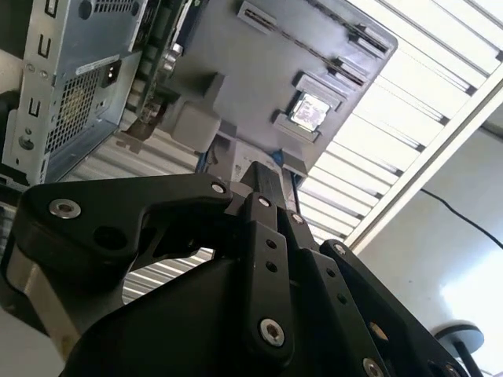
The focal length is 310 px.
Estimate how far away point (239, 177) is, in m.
0.294
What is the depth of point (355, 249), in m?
0.462
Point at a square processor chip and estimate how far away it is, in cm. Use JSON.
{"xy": [310, 111], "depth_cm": 33.8}
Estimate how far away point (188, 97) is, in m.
0.343
